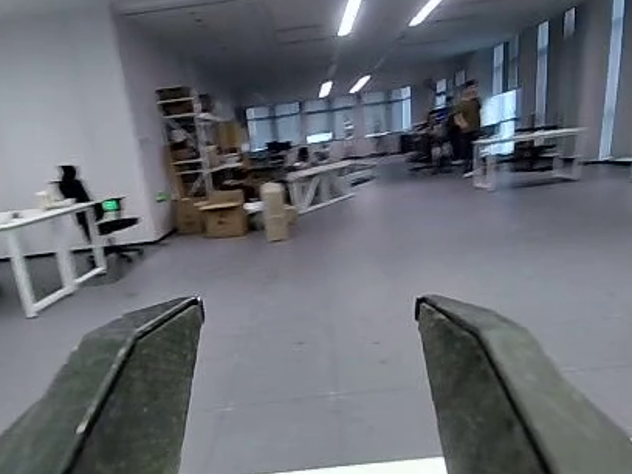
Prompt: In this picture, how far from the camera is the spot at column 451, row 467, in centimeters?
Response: About 8.0 centimeters

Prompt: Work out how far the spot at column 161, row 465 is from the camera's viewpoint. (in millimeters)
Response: About 76 millimeters

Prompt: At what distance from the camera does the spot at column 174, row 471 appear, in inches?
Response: About 3.2 inches

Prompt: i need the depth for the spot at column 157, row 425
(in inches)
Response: About 3.0 inches

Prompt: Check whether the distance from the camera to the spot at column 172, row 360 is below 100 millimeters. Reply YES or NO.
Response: YES

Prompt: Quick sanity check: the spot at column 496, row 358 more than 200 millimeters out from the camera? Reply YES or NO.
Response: NO

